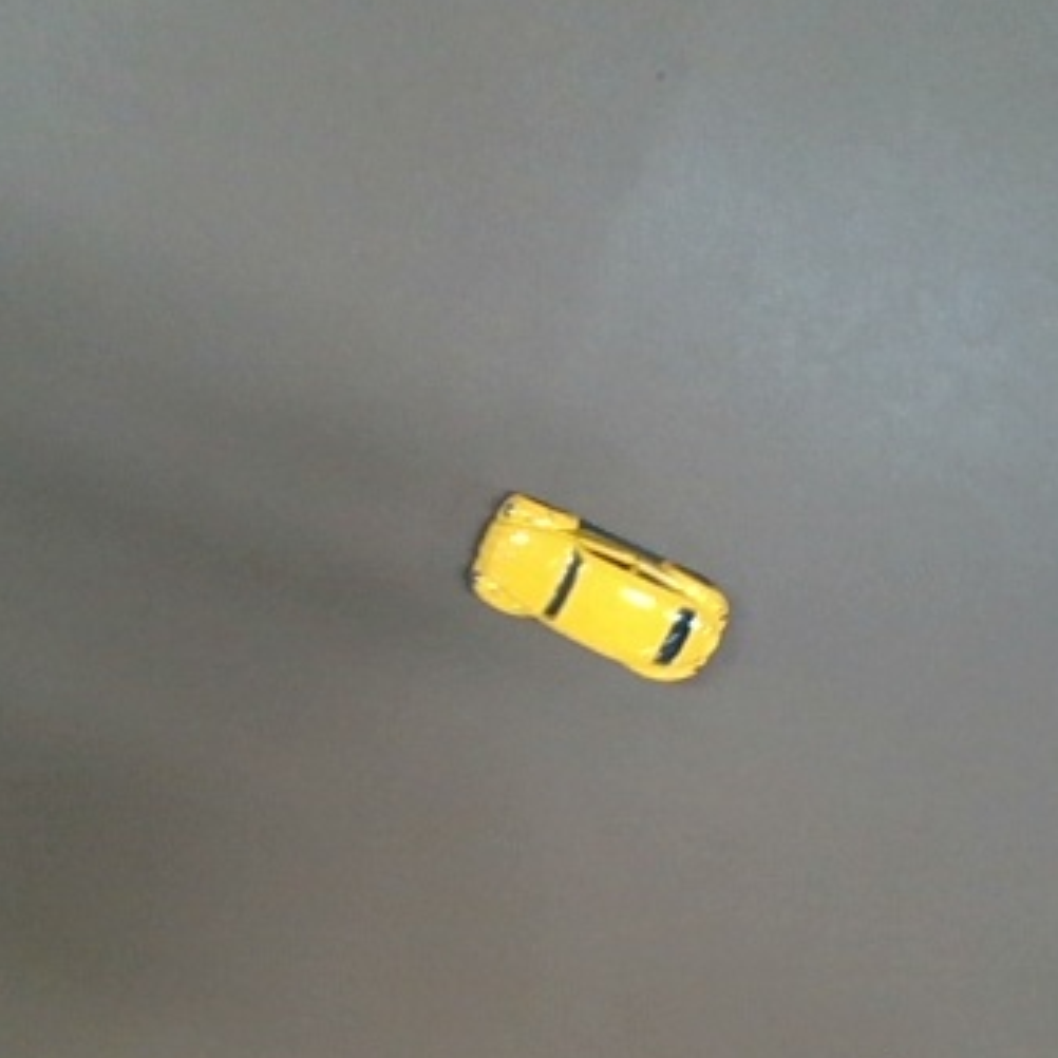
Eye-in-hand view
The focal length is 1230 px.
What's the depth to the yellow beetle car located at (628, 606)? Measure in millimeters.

about 486 mm

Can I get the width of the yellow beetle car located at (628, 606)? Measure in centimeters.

about 4.4 cm

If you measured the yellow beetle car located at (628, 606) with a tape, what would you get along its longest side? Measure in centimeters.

about 10.4 cm

